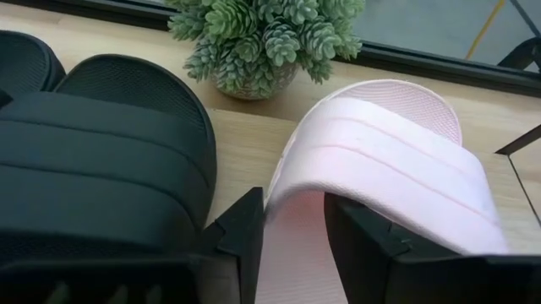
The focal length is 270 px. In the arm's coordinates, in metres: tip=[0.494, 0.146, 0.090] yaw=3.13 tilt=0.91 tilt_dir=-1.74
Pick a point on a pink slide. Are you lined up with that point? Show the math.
Pink slide: at (389, 160)
Where the gripper would land, going straight down: (297, 202)
Error right in the picture ≈ 0.031 m
Error up in the picture ≈ 0.010 m
Picture right, in the arm's axes = (cos(yaw), sin(yaw)) = (cos(3.13), sin(3.13)) = (-1.000, 0.012)
Picture up, in the arm's axes = (-sin(yaw), cos(yaw)) = (-0.012, -1.000)
Move = error right × picture right + error up × picture up = 0.031 × (-1.000, 0.012) + 0.010 × (-0.012, -1.000) = (-0.031, -0.010) m
Target = tip + move = (0.494, 0.146) + (-0.031, -0.010) = (0.463, 0.136) m
Length of the move = √((-0.031)² + (-0.010)²) = 0.033 m
Lined up (within 0.02 m)? 0.033 ≥ 0.02, so no
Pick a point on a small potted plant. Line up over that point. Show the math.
Small potted plant: at (263, 38)
Where the gripper would land, going straight down: (297, 202)
Error right in the picture ≈ -0.015 m
Error up in the picture ≈ 0.106 m
Picture right, in the arm's axes = (cos(yaw), sin(yaw)) = (cos(3.13), sin(3.13)) = (-1.000, 0.012)
Picture up, in the arm's axes = (-sin(yaw), cos(yaw)) = (-0.012, -1.000)
Move = error right × picture right + error up × picture up = -0.015 × (-1.000, 0.012) + 0.106 × (-0.012, -1.000) = (0.014, -0.106) m
Target = tip + move = (0.494, 0.146) + (0.014, -0.106) = (0.508, 0.040) m
Length of the move = √(0.014² + (-0.106)²) = 0.107 m
Already lined up (within 0.02 m)? 0.107 ≥ 0.02, so no
